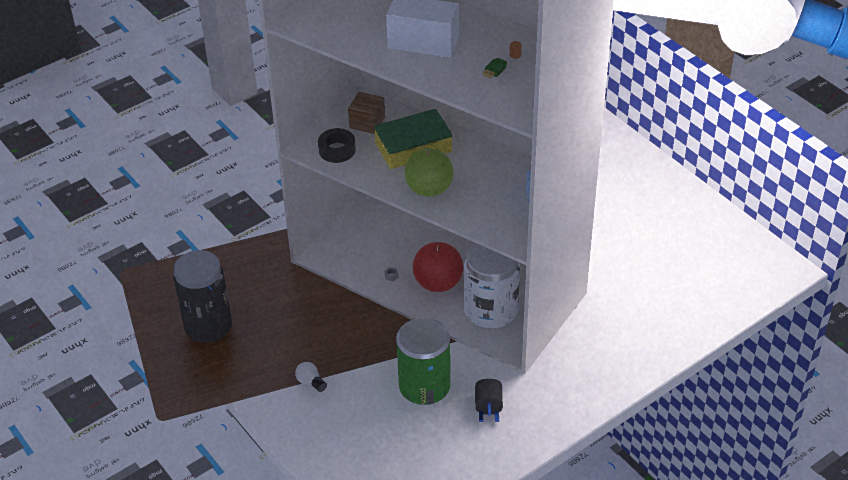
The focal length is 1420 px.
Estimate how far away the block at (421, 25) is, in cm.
180.9
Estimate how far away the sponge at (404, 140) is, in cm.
202.3
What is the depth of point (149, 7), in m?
4.10
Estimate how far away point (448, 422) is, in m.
1.99
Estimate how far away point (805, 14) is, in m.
2.05
